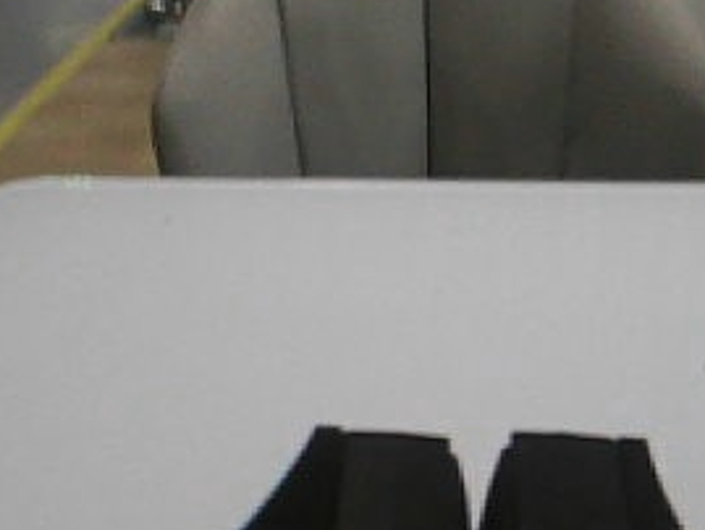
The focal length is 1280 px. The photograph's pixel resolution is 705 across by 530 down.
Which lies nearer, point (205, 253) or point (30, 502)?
point (30, 502)

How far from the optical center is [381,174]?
1134 millimetres

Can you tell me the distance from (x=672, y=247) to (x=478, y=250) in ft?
0.401

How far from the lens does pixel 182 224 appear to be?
2.819 feet

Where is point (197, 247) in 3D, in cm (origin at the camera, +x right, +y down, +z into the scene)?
(-9.7, -1.1, 82.7)

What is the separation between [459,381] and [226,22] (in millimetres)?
486

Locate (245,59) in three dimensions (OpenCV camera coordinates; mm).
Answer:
(-87, -168, 1060)

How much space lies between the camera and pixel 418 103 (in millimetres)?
1133

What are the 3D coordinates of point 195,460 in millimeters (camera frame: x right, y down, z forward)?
(-74, 93, 626)

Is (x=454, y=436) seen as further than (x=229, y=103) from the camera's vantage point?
No

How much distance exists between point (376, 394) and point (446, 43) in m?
0.525

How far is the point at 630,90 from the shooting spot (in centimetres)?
105.8

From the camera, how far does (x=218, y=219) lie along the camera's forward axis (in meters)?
0.865

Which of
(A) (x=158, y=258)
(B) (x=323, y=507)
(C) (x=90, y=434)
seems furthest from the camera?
(A) (x=158, y=258)

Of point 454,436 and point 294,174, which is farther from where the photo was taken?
point 294,174

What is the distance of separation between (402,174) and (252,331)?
1.434 feet

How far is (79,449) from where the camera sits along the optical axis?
640 millimetres

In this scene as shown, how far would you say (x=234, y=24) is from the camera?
3.458ft

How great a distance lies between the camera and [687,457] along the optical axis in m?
0.602

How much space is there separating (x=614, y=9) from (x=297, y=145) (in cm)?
29.2

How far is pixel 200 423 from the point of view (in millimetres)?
653

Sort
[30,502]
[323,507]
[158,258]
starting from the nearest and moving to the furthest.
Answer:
[323,507], [30,502], [158,258]

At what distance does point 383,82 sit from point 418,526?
1.035 meters
